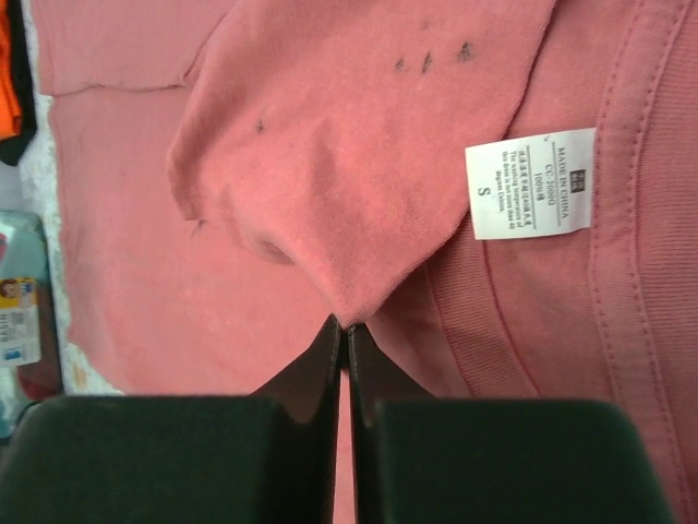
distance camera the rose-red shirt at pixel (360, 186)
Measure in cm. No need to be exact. 16
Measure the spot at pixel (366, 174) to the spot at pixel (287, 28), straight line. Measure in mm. 78
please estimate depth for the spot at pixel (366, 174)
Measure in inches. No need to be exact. 6
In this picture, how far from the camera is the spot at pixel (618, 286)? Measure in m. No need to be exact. 0.11
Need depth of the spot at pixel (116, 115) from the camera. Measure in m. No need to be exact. 0.36
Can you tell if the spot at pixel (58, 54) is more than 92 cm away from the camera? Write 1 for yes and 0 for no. 0
